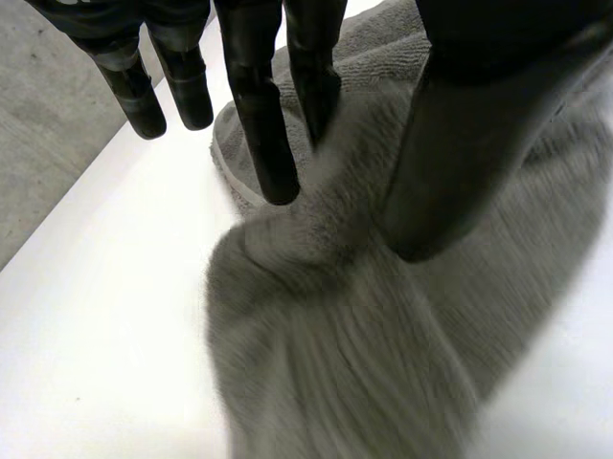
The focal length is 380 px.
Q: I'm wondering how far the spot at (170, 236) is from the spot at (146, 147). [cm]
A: About 23.3 cm, straight-line.
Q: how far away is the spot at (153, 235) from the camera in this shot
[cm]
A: I'd say 37.9 cm.
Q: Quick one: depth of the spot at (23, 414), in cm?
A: The camera is 32.4 cm from the spot at (23, 414).
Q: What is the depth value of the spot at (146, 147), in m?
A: It's about 0.533 m away.
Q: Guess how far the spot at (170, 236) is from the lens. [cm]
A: Around 36.1 cm.
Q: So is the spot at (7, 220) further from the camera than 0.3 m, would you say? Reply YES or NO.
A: YES.
